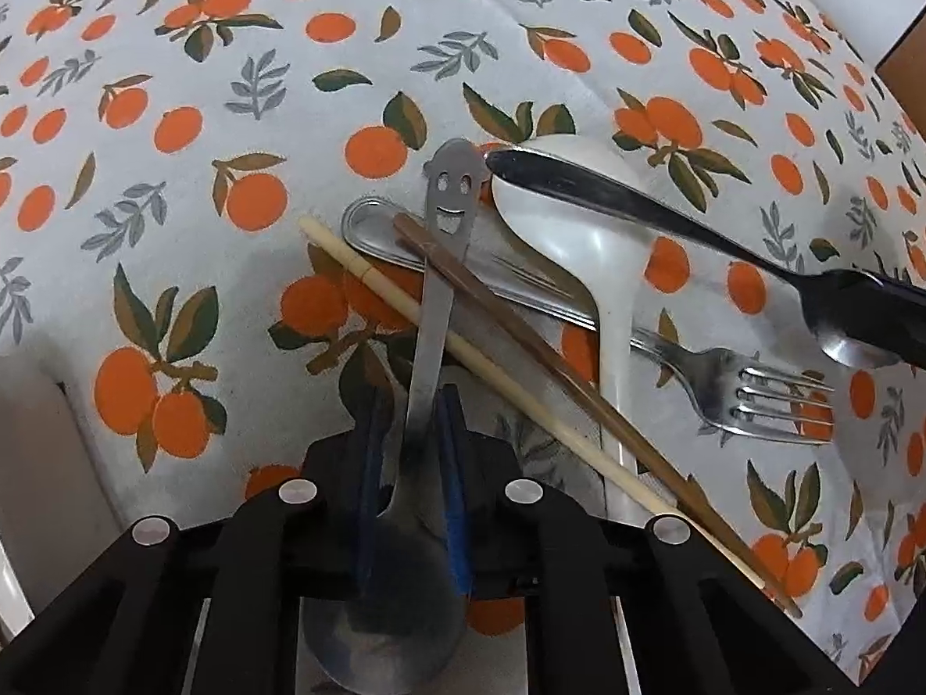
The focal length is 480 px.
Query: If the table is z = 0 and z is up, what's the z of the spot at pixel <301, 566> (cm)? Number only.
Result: 5.9
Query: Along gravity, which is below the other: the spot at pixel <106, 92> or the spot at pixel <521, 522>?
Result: spot at pixel <106, 92>
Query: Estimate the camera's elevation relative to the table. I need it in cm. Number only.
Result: 13.6
